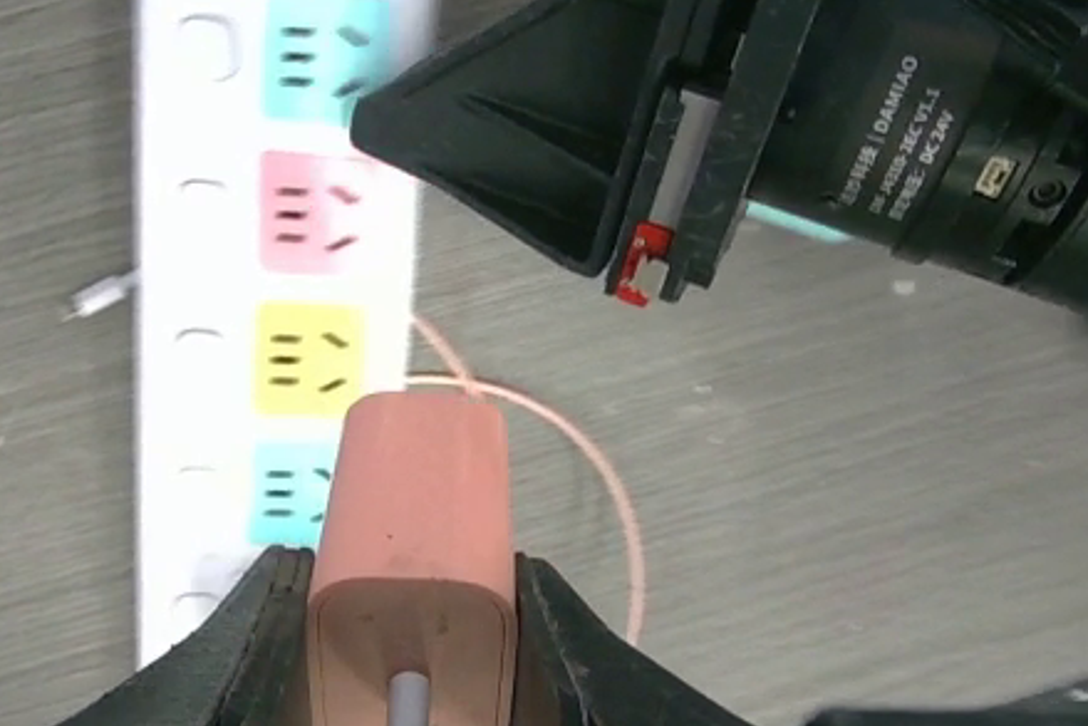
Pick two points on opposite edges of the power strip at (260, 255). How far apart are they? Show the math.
Actual size ≈ 7.8 cm
Edge pixels: (136, 255), (413, 257)
Size in pixels = sqrt((413 - 136)^2 + (257 - 255)^2) = 277 px
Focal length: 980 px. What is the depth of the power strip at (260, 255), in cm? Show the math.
Depth = focal length * actual size / size in pixels = 980 * 7.8 / 277 = 27.6 cm
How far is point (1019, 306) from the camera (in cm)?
35.4
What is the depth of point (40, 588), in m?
0.33
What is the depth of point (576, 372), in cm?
33.5
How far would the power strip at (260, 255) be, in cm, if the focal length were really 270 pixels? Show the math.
Depth = focal length * actual size / size in pixels = 270 * 7.8 / 277 = 7.6 cm
